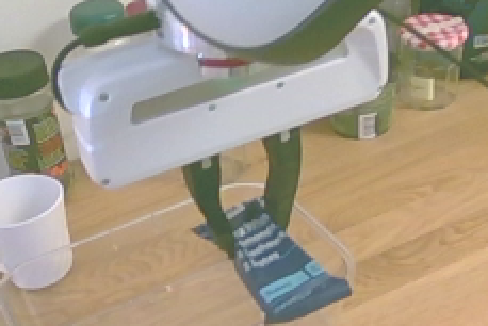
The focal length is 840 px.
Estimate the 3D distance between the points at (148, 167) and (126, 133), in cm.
2.9
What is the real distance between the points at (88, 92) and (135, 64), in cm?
3.0
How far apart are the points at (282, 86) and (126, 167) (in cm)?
10.5
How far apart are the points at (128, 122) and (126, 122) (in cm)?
0.1
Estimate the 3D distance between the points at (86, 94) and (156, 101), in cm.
4.0
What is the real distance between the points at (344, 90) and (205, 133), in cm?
9.5
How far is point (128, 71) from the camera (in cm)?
45.6
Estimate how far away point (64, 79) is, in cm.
45.7
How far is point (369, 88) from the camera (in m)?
0.537
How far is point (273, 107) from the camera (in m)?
0.512
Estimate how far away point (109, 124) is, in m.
0.468
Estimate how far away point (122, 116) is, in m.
0.469
